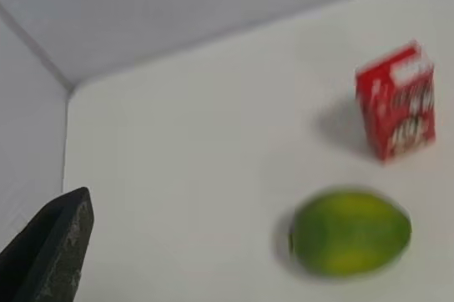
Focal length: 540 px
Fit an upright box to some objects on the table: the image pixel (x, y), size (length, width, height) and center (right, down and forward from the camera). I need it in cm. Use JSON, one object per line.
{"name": "red small box", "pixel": [395, 92], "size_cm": [5.5, 3.3, 8.8], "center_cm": [13.0, -2.6, 41.5]}

